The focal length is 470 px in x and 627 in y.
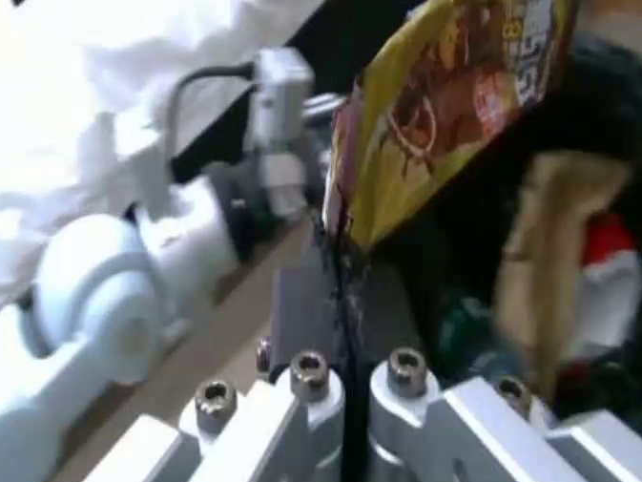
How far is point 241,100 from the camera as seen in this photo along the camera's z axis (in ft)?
2.60

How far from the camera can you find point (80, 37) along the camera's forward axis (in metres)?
0.62

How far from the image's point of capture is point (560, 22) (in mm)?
163

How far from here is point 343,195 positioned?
0.13m

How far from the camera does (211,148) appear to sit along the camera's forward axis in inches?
31.23

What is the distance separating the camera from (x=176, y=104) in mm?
677

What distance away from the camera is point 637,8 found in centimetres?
94.2

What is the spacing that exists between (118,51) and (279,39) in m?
0.25

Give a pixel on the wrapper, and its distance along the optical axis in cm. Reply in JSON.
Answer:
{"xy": [456, 90], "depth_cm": 14.7}

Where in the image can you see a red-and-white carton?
(610, 290)

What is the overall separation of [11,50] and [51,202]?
0.17 m

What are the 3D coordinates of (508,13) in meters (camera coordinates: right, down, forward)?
(0.059, -0.054, 0.153)

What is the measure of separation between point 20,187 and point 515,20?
67.9cm

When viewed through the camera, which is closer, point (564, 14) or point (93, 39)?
point (564, 14)

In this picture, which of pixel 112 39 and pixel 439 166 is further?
pixel 112 39

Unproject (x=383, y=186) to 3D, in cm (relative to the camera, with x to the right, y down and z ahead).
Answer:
(1.8, -1.2, 13.8)

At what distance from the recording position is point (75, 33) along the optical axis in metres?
0.62

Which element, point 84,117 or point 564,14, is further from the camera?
point 84,117

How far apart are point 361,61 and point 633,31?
0.51m
